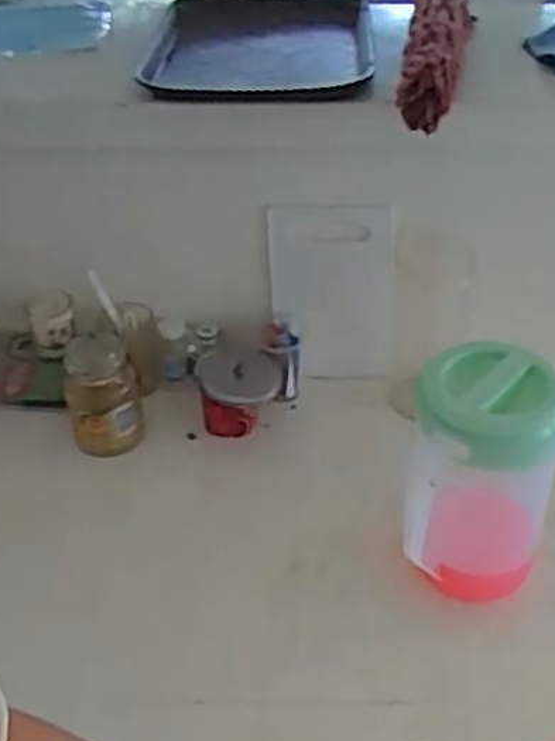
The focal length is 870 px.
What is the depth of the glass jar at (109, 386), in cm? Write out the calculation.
Edges: (90, 332), (115, 456)
Actual size ≈ 14.3 cm
Apparent size = √((115 - 90)² + (456 - 332)²) = 126 px
Depth = focal length × actual size / apparent size = 870 × 14.3 / 126 = 98.7 cm
